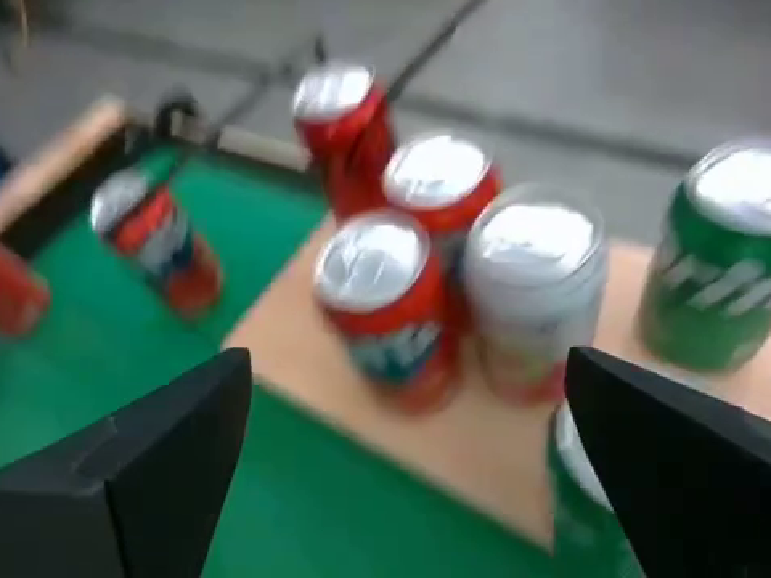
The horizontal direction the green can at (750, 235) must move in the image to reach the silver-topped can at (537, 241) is left.
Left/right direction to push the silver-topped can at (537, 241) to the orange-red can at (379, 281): left.
